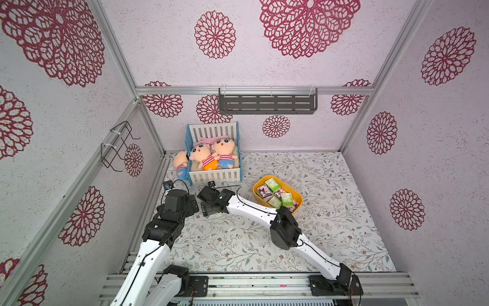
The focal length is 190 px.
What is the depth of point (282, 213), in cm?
61.3
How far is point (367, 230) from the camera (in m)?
0.91
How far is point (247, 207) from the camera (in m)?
0.65
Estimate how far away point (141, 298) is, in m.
0.43
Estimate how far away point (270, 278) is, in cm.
78.7
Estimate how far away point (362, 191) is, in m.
1.08
